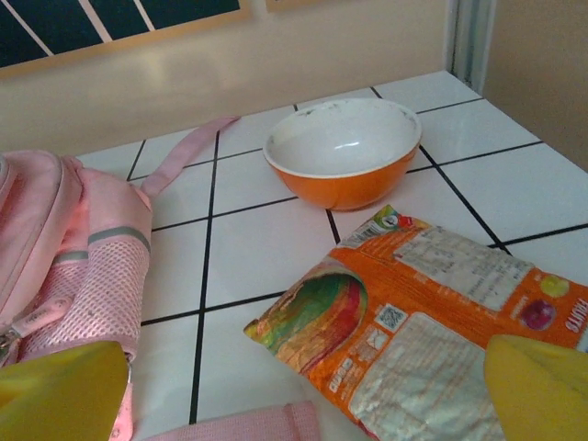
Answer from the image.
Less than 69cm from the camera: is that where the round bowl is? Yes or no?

yes

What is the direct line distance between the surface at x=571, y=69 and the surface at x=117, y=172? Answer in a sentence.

They're about 47.3cm apart.

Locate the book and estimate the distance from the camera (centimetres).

No book in view, so I can't say.

